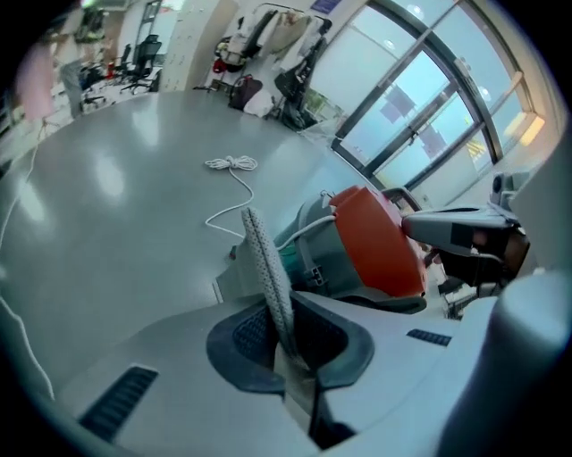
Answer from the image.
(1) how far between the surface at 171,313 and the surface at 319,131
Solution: 91.5 inches
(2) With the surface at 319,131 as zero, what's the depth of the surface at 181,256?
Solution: -53.1 inches
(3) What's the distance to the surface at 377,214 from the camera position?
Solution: 5.5 inches
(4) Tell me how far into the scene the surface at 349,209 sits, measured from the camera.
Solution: 6.4 inches
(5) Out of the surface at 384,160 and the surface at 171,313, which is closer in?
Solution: the surface at 171,313
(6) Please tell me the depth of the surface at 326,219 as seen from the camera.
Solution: 7.2 inches
